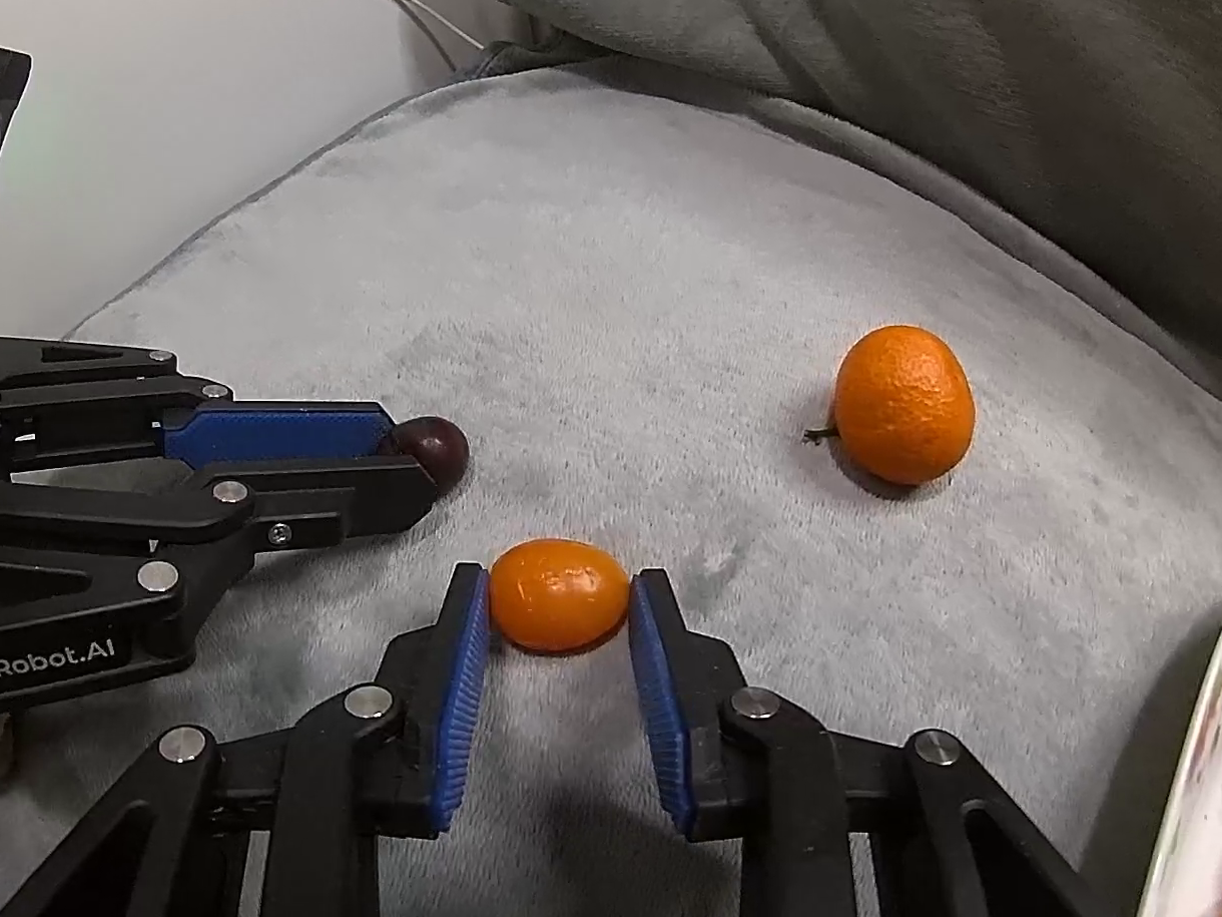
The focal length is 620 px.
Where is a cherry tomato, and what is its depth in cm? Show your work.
Position in the image: (556, 590)
Edges: (559, 539), (559, 651)
Size in the image = 651 - 539 = 112 px
True size ≈ 2.3 cm
Distance = focal length × true size / size in the image = 620 × 2.3 / 112 = 12.7 cm
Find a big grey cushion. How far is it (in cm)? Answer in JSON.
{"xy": [623, 269], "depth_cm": 19.3}
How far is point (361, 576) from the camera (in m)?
0.140
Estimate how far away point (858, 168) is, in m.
0.213
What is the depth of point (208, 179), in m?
0.263
